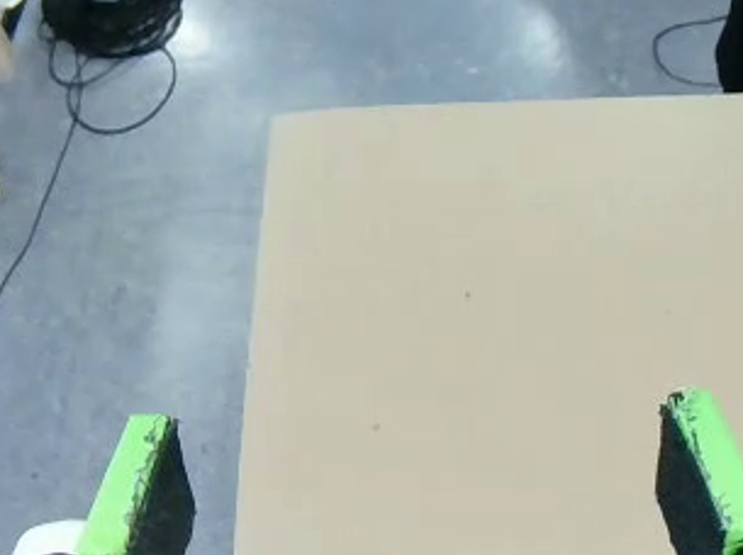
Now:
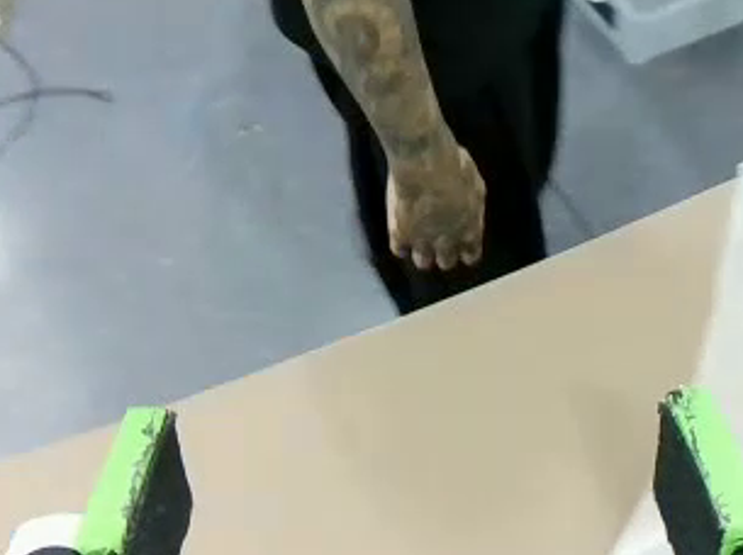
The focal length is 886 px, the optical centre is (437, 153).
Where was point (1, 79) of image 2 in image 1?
out of view
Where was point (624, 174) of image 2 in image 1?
out of view
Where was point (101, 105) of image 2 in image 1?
out of view
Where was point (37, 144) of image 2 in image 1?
out of view
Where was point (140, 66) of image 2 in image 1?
out of view
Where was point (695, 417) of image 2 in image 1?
on the gripper
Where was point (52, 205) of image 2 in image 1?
out of view
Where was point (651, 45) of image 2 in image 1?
out of view
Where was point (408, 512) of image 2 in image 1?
out of view
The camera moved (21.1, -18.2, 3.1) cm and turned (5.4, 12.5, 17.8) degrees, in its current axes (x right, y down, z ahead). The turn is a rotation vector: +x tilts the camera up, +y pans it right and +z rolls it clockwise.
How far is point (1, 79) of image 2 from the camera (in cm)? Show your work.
Match in image 1: out of view, so can't triangulate
Depth by eye: about 219.1 cm
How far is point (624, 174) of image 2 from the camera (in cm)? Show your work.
Match in image 1: out of view, so can't triangulate
Depth by eye: about 182.9 cm
